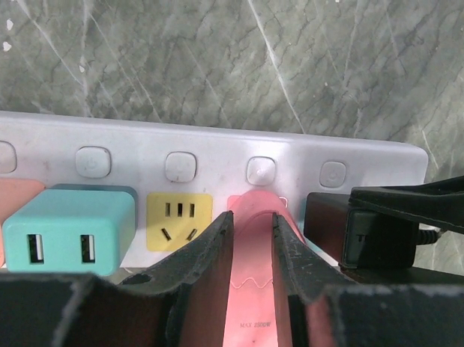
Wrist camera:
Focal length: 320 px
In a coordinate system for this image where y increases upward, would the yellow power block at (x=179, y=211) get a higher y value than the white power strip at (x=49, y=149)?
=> no
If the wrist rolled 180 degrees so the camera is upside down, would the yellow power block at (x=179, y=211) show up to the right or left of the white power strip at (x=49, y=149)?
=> left
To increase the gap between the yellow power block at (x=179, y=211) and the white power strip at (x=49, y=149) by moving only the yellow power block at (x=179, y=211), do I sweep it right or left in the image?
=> right
